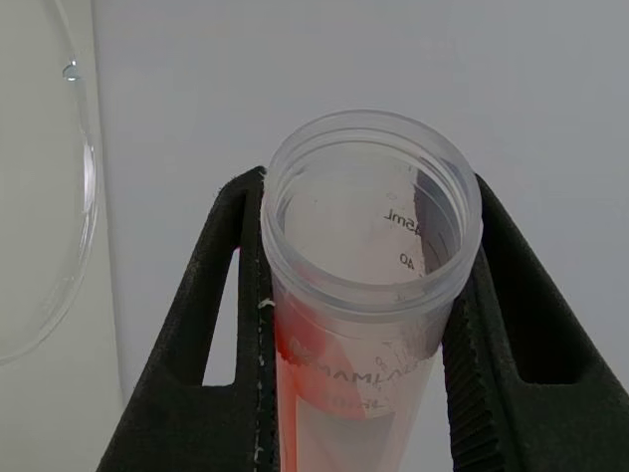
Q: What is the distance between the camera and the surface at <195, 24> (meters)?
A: 0.376 m
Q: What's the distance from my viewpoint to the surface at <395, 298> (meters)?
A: 0.093 m
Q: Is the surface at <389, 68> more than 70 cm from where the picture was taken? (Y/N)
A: N
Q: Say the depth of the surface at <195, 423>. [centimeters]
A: 7.8 cm
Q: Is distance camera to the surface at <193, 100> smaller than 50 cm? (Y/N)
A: Y
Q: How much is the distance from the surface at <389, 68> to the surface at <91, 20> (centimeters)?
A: 18.2 cm
